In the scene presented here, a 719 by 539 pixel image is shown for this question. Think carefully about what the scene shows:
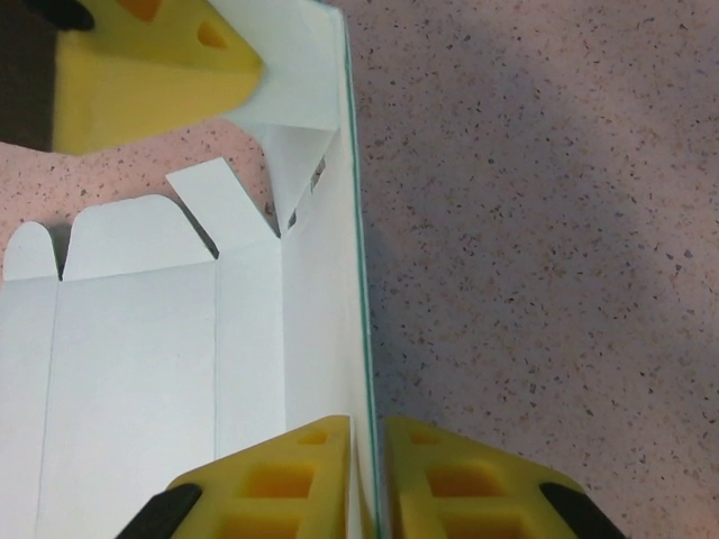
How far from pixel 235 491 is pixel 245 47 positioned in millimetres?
80

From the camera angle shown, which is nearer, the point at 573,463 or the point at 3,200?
the point at 573,463

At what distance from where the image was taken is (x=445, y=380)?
0.723 feet

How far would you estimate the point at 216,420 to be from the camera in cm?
21.8

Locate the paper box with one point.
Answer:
(315, 314)

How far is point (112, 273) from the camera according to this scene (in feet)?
0.793

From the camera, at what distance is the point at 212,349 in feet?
0.738

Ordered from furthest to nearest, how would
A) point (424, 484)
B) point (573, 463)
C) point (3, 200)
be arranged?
point (3, 200) → point (573, 463) → point (424, 484)

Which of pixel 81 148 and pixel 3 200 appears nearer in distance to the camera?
pixel 81 148

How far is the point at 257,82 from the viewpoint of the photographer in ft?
0.297

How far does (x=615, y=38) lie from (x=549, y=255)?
136 millimetres

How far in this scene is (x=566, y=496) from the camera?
0.197 feet

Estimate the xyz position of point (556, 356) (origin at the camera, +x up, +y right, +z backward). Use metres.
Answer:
(-0.041, 0.097, -0.218)

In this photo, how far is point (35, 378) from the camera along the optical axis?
0.238 meters

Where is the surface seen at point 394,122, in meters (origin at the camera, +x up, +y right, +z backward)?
(0.087, 0.019, -0.252)

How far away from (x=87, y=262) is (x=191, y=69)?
0.213m

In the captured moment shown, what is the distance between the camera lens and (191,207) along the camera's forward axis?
0.720 feet

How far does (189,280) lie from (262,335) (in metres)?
0.052
